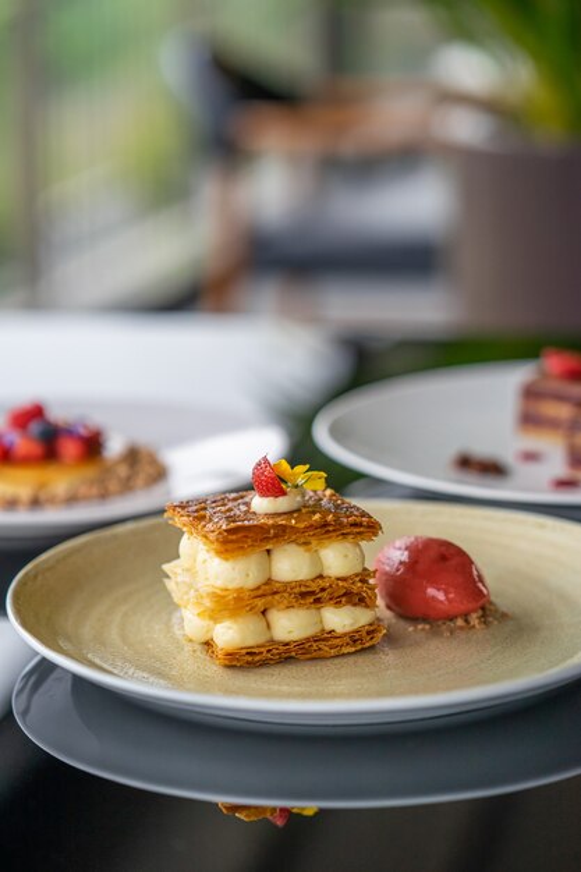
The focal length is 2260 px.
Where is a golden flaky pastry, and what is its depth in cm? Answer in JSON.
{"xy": [272, 531], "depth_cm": 93.0}
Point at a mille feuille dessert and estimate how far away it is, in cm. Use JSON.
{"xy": [275, 571], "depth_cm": 94.3}
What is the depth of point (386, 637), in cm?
95.3
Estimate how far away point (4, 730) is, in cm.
88.2
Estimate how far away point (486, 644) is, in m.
0.939
